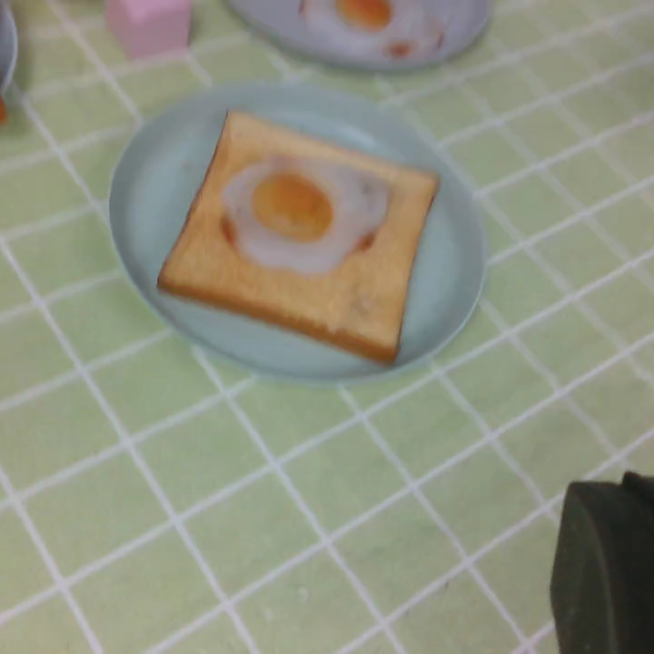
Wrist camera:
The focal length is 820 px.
Do you know how wide the plate near 163,164 is? Tell me briefly.
About 7.3 inches.
Can you tell how far the plate near 163,164 is from the camera? Tell me briefly.
That's 16.5 inches.
